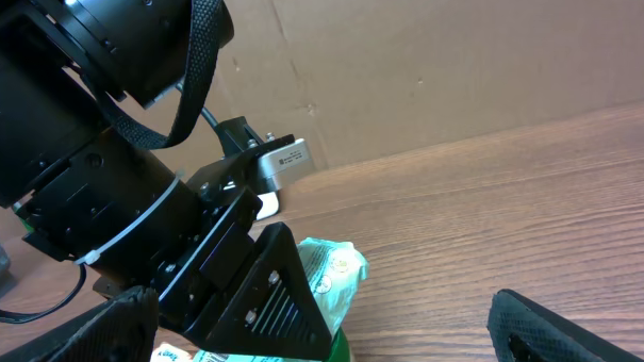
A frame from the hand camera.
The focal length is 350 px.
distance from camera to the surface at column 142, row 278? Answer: ~147mm
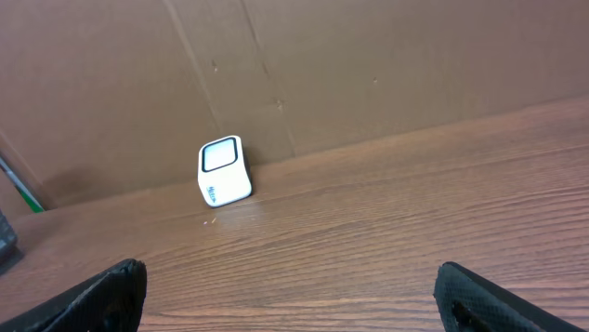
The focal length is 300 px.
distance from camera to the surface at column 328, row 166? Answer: ~573mm
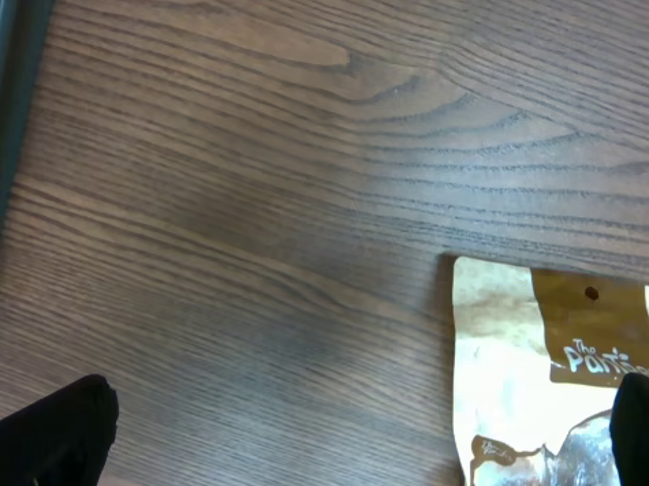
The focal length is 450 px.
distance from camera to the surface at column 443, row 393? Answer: ~260mm
